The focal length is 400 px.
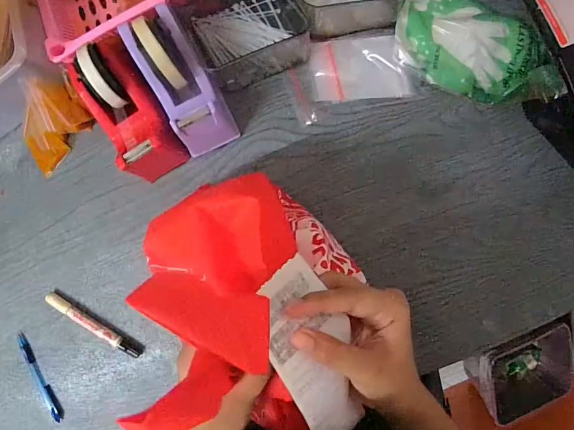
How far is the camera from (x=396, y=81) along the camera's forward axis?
1.346 ft

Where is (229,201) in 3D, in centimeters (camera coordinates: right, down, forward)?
(-4.1, -1.0, 28.4)

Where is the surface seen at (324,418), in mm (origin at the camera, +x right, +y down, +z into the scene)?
(28, 124, 227)

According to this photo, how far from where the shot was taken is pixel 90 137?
1.444 ft

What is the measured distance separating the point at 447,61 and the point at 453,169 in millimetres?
121

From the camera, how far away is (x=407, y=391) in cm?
22.6

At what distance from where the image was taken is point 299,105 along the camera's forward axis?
1.375 feet

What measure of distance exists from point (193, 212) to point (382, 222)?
0.210 meters

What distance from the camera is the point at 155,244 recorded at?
312mm

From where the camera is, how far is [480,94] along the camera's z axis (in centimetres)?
41.1

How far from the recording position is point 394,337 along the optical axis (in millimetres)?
227

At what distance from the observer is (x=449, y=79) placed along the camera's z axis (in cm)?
40.7

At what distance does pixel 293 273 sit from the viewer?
0.744 ft

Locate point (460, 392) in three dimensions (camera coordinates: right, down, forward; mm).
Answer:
(585, 519, 1109)
